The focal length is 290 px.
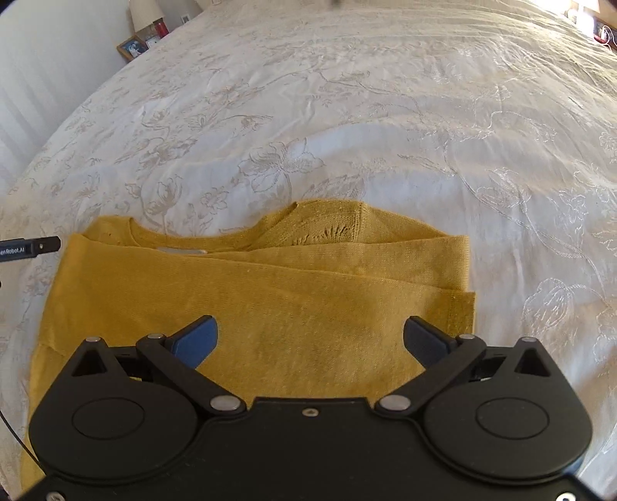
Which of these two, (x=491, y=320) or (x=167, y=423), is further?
(x=491, y=320)

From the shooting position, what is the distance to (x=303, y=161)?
24.6 centimetres

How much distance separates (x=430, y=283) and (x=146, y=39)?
1.934 metres

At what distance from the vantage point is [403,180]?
21.1cm

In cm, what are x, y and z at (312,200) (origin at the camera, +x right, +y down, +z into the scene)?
(-0.1, -4.1, 21.4)

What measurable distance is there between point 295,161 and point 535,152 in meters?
0.236

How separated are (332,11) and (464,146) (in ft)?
2.257

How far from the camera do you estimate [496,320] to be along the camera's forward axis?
0.153 m

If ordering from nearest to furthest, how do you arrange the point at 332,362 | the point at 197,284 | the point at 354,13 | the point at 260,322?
the point at 332,362 < the point at 260,322 < the point at 197,284 < the point at 354,13

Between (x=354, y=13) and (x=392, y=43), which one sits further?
(x=354, y=13)

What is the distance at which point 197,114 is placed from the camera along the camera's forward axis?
35.8 centimetres

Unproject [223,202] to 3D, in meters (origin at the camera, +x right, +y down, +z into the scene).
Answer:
(-0.082, -0.048, 0.250)

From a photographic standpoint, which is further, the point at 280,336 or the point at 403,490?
the point at 280,336

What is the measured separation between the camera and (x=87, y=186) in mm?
339

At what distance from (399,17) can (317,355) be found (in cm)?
74.1

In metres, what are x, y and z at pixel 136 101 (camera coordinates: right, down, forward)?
(-0.403, -0.351, 0.493)

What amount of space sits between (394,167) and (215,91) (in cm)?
34.4

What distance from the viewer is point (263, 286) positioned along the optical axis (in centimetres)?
18.7

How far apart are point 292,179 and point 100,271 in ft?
0.710

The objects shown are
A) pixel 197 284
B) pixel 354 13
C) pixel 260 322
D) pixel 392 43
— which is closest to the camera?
pixel 260 322

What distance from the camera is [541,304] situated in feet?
0.481

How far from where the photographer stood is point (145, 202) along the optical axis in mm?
280

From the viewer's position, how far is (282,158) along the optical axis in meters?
0.254
